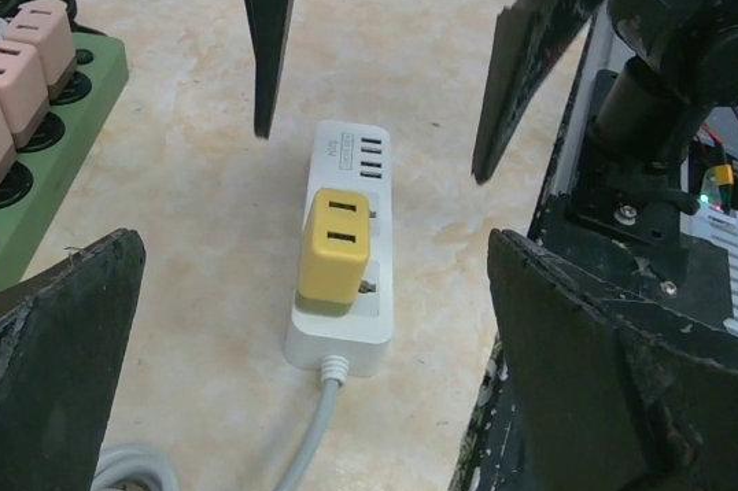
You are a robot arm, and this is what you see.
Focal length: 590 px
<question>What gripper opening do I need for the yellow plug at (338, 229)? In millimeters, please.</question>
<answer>roughly 29 millimeters</answer>
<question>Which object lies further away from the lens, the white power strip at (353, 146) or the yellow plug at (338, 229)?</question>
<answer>Probably the white power strip.</answer>
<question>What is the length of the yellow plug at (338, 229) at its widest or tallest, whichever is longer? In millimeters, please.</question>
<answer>Looks like 57 millimeters.</answer>
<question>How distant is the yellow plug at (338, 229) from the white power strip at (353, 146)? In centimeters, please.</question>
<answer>Straight line: 11.9 centimeters.</answer>
